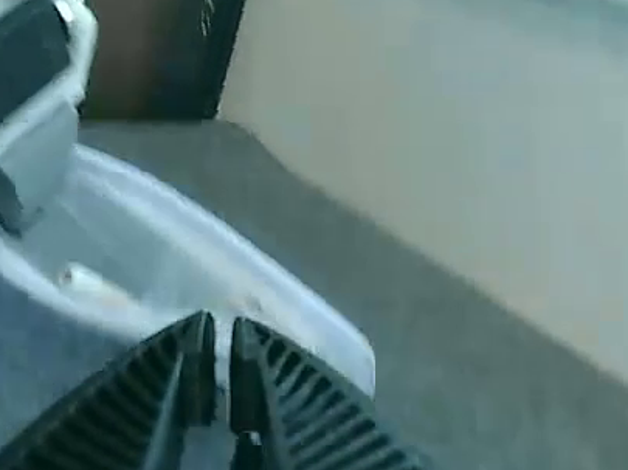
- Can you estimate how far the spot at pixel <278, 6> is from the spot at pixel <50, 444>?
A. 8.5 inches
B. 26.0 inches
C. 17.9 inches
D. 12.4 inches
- B.
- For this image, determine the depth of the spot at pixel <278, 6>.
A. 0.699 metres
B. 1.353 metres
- A.
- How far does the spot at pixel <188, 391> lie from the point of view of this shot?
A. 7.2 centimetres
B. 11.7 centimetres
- B.
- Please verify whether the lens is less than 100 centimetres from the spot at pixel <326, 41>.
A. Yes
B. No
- A.
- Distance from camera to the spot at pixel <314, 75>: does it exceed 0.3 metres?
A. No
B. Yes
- B.
